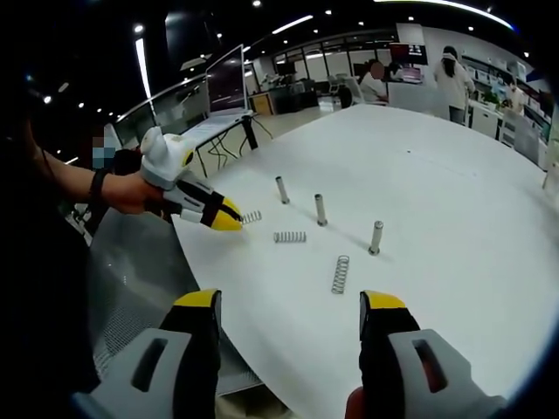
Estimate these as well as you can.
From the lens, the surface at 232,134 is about 382.5 cm away.
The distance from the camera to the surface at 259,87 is 476.8 cm.
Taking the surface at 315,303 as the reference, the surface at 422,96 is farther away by 57.4 cm.
